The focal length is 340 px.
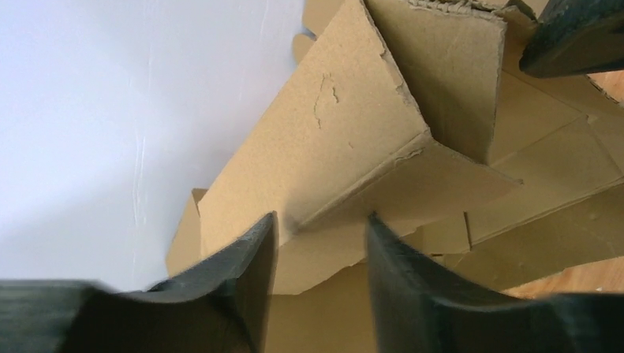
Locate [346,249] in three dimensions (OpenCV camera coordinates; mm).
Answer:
(18, 38, 175)

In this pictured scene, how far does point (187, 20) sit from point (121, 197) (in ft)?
0.886

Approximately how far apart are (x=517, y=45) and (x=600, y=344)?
101 mm

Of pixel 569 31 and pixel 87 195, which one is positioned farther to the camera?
pixel 87 195

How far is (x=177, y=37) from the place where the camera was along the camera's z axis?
0.467m

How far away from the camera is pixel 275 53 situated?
55.4cm

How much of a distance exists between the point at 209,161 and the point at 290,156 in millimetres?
444

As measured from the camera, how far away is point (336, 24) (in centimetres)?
12.5

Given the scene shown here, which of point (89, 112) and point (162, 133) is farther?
point (162, 133)

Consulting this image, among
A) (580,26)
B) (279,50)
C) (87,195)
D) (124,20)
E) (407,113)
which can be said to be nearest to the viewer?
(580,26)

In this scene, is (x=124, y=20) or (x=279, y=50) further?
(x=279, y=50)

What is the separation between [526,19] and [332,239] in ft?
0.360

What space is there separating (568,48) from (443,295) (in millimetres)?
69

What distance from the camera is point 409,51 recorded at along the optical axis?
112 mm

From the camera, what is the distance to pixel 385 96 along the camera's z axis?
0.347 ft

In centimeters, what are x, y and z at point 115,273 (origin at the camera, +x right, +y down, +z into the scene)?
(-31.3, 15.4, 54.6)

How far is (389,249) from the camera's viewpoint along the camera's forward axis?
0.104 meters

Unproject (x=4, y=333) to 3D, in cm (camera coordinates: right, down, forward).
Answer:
(-2.8, 1.5, 3.2)

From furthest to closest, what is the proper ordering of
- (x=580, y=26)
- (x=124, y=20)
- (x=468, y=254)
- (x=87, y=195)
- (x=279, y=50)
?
(x=279, y=50), (x=87, y=195), (x=124, y=20), (x=468, y=254), (x=580, y=26)

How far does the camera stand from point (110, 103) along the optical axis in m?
0.454

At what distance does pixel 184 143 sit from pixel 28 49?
20.7 cm

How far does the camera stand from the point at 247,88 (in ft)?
1.806

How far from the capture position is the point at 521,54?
106 mm
